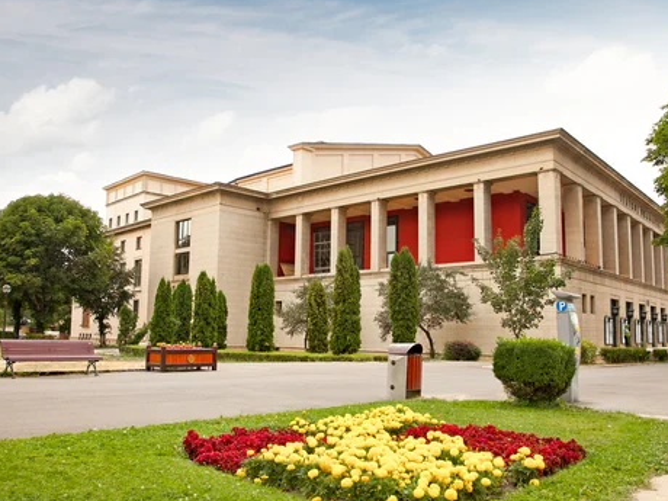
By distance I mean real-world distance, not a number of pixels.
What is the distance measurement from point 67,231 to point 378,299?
23709 millimetres

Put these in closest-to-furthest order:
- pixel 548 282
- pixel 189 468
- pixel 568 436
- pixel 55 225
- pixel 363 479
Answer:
pixel 363 479 < pixel 189 468 < pixel 568 436 < pixel 548 282 < pixel 55 225

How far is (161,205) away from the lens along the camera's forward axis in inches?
1976

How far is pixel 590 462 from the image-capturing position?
614cm

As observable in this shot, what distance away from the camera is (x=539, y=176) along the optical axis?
32.1 meters

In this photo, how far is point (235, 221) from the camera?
1773 inches

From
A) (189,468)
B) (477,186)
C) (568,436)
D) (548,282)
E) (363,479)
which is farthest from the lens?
(477,186)

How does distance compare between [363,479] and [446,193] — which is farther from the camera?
[446,193]

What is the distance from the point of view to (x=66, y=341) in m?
17.1

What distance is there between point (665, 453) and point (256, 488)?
4.81 meters

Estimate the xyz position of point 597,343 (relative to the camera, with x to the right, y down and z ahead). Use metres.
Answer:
(15.73, 5.55, 35.17)

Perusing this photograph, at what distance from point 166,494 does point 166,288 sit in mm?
33607

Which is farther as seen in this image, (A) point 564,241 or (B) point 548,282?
(A) point 564,241

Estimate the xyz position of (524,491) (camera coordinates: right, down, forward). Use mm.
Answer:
(1625, 2051, 5012)

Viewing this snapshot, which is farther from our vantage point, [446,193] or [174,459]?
[446,193]

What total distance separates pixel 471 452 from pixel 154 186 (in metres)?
62.9

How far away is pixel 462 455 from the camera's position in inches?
229

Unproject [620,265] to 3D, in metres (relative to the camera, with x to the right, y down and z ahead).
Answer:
(21.04, 1.07, 43.26)

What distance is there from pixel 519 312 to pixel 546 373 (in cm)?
1658

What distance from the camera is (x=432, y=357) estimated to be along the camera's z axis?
3282 cm

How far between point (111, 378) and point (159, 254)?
35.0m

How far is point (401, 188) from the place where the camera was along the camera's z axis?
38578 mm

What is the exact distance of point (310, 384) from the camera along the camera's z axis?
15321mm
